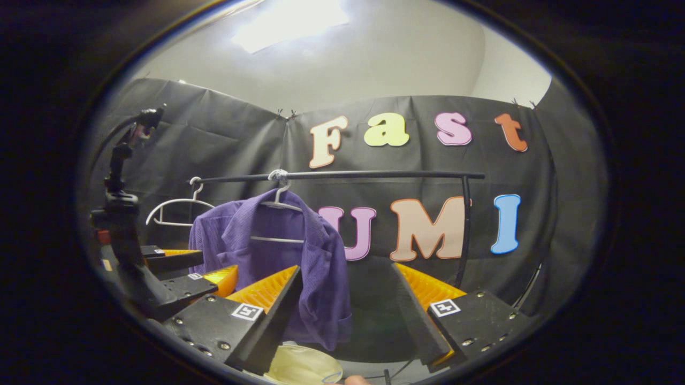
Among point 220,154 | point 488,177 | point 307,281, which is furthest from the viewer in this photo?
point 220,154

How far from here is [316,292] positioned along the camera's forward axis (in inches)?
14.34

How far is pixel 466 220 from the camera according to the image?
345 mm

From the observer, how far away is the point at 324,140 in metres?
0.966

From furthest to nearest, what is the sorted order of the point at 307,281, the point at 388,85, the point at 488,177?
1. the point at 388,85
2. the point at 488,177
3. the point at 307,281

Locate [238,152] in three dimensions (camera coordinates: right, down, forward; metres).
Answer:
(-0.607, -0.295, 0.824)

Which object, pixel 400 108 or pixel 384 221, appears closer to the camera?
pixel 384 221

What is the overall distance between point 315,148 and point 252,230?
2.539 ft

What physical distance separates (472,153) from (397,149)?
380mm

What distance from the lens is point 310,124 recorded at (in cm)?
106.0

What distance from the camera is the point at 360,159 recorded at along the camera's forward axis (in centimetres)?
83.6

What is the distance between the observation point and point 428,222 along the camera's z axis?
0.629 meters

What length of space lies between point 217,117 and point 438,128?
126.2 cm

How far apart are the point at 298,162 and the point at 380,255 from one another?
2.542 feet

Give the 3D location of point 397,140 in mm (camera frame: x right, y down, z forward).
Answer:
(266, -313, 769)

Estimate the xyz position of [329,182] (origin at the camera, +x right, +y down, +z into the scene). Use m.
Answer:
(-0.072, -0.085, 0.889)

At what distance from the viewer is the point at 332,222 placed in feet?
2.785

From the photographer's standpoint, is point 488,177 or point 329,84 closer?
point 488,177

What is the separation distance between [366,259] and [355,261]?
0.184 feet

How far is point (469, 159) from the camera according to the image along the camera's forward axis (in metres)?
0.622

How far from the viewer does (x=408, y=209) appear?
0.663 m

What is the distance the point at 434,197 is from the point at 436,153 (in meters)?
0.246
